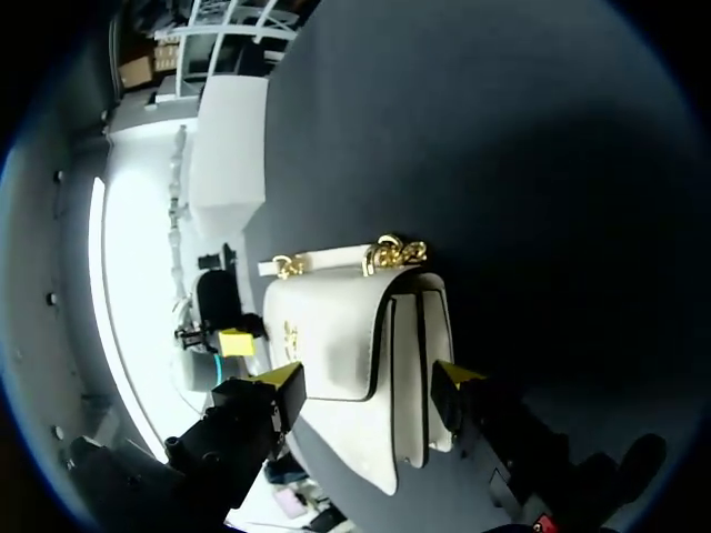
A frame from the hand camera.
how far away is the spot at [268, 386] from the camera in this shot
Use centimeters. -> ~7.6 centimeters.
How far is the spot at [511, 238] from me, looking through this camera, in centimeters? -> ~9.2 centimeters.
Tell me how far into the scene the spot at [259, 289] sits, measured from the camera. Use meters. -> ~0.524 meters.
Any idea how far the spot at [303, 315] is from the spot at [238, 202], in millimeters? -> ~320 millimeters.
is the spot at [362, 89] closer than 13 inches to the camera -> Yes.
